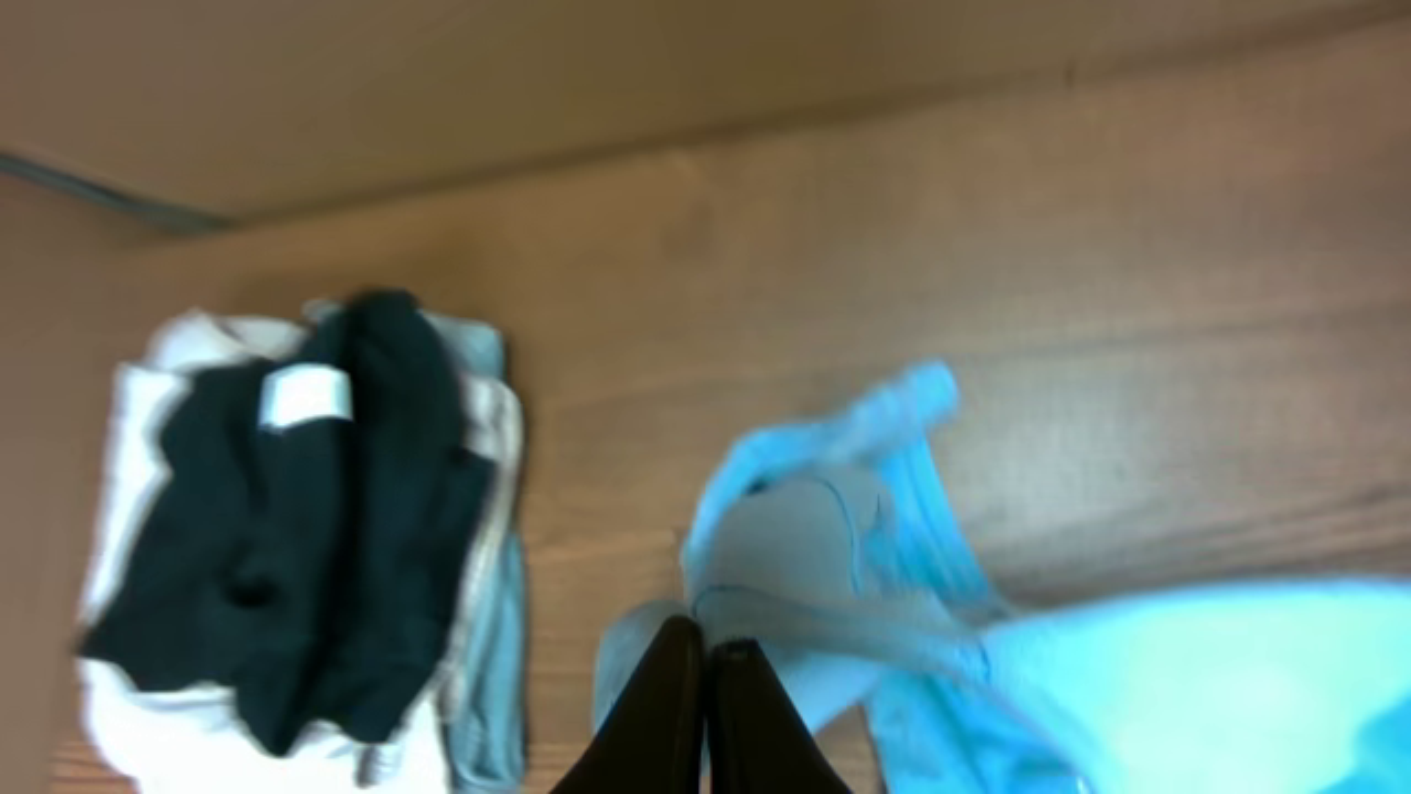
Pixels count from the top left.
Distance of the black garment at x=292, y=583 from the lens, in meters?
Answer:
0.302 meters.
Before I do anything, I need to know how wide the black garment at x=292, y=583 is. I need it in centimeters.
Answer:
17.2 centimeters.
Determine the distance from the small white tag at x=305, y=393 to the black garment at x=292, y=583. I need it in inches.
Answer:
3.6 inches.
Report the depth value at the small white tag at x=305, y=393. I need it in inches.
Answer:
13.5 inches.
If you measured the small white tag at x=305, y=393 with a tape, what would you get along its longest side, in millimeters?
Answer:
41 millimeters.
